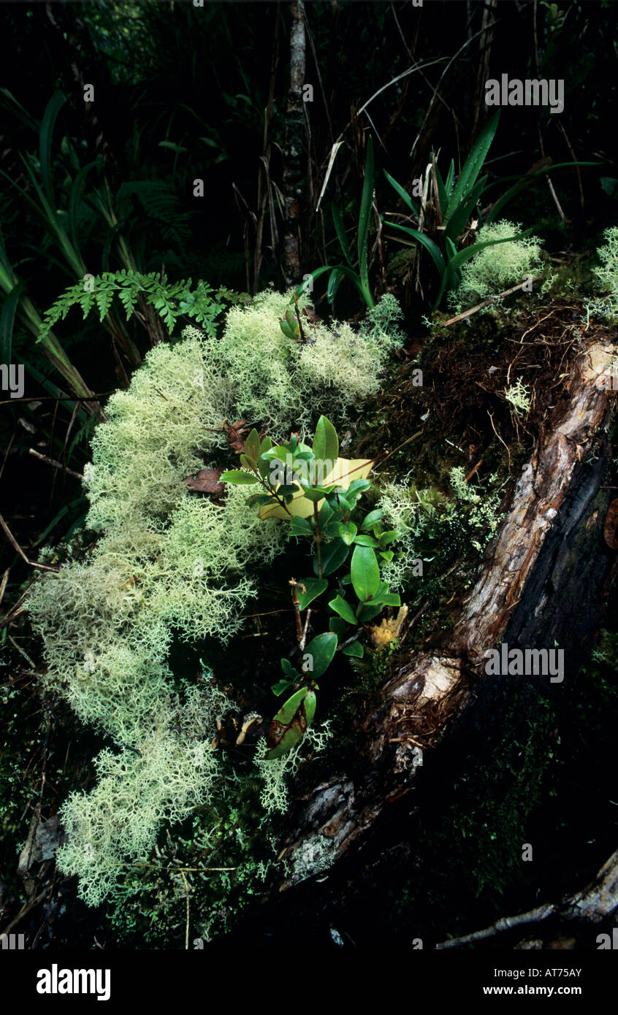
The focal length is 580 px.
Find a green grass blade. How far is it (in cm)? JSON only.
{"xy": [367, 217], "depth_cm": 57.9}
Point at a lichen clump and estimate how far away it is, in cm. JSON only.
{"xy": [176, 560], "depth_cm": 50.4}
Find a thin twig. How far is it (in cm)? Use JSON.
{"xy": [501, 926], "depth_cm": 40.8}
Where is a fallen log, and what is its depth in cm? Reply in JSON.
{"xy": [453, 677], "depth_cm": 41.1}
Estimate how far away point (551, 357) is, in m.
0.51
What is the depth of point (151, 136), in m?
0.79
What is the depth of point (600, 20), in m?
0.65
